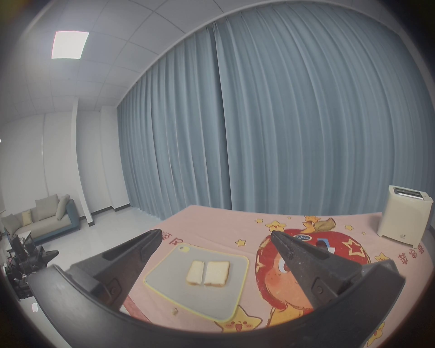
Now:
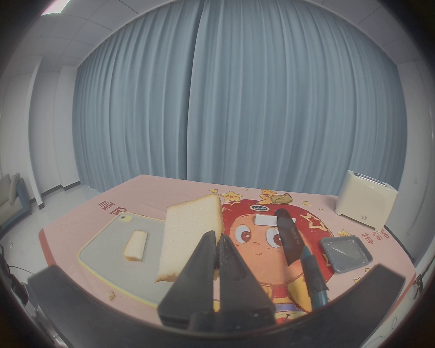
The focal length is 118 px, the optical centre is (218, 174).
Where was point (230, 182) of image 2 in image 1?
[275, 205]
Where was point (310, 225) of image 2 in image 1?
[350, 253]
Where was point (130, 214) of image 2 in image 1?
[187, 245]
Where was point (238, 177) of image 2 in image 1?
[282, 198]
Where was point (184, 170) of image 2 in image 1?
[228, 195]
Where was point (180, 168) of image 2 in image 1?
[224, 193]
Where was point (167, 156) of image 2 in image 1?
[212, 183]
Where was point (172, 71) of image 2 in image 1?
[205, 105]
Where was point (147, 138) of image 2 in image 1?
[192, 168]
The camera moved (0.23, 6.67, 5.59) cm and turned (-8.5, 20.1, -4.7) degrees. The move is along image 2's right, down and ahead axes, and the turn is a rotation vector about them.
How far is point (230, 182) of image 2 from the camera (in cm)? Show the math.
Match in image 1: (275, 205)
Lens distortion: too large to triangulate
Depth ≈ 100.1 cm
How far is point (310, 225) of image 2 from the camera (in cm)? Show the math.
Match in image 1: (350, 253)
Lens distortion: too large to triangulate
Depth ≈ 27.6 cm
